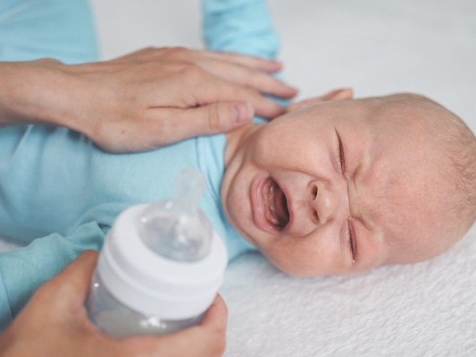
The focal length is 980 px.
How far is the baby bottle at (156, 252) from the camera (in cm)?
33.6
